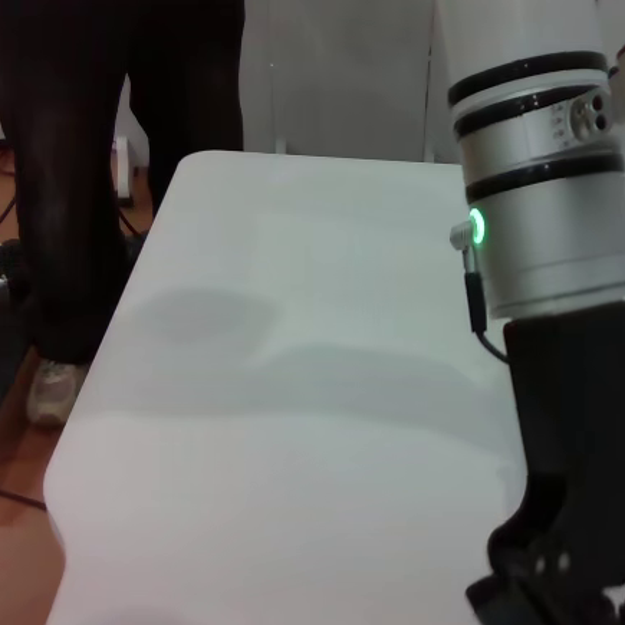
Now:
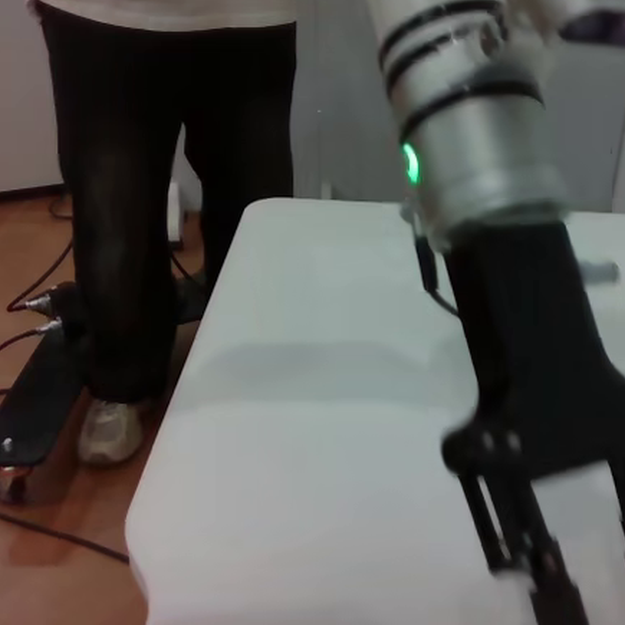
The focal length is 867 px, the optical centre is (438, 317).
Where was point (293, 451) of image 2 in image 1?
[221, 414]
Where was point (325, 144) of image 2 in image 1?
[277, 100]
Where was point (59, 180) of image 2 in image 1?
[1, 136]
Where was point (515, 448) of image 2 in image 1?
moved
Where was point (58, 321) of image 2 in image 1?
[3, 279]
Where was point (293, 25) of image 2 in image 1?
out of view
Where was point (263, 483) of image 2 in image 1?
[189, 446]
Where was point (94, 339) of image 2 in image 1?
[39, 299]
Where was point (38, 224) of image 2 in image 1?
out of view
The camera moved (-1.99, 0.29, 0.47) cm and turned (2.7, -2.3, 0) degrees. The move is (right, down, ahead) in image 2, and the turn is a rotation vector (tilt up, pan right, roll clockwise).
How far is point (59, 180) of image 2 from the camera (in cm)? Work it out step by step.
Same point in image 1: (1, 136)
Lens distortion: too large to triangulate
Estimated depth ≈ 207.2 cm
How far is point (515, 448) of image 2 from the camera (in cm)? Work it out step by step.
Same point in image 1: it moved, so can't triangulate
Estimated depth ≈ 30.6 cm
